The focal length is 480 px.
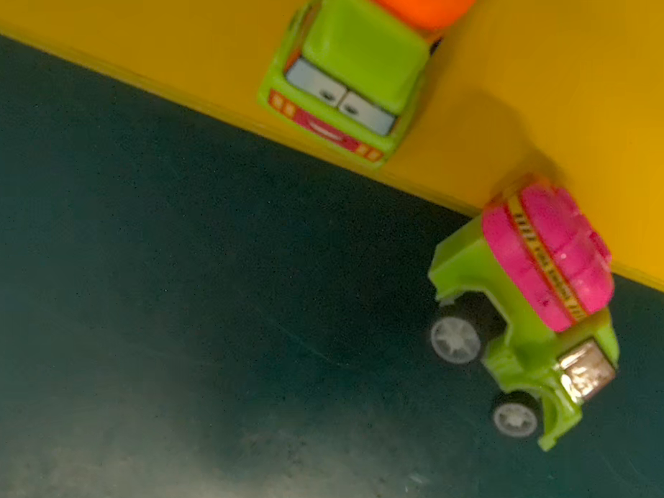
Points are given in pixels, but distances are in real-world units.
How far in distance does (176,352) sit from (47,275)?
0.033 m

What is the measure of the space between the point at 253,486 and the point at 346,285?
52 millimetres

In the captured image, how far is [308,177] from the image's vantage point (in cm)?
12.0

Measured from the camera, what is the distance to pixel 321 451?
0.124 metres

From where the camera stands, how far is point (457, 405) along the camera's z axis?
0.410 feet

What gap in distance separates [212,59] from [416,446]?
102 mm

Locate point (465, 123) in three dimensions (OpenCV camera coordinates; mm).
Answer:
(32, -28, 113)

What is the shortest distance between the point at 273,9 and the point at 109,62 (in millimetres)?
38

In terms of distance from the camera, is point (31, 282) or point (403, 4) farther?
point (31, 282)

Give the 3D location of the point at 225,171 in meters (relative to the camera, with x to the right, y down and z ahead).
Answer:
(-0.025, -0.017, 0.120)

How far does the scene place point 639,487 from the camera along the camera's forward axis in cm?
12.8

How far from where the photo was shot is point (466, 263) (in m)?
0.103

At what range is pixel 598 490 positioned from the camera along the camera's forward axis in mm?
128

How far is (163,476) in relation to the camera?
0.404 feet

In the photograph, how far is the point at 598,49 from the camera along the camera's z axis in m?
0.111

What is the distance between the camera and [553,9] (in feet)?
0.360

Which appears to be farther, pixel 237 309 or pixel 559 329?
pixel 237 309

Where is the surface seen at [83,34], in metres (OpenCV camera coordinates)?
(-0.054, -0.044, 0.114)

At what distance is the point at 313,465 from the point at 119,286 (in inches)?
2.46

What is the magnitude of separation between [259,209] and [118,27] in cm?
4.8

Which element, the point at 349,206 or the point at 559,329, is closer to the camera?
the point at 559,329
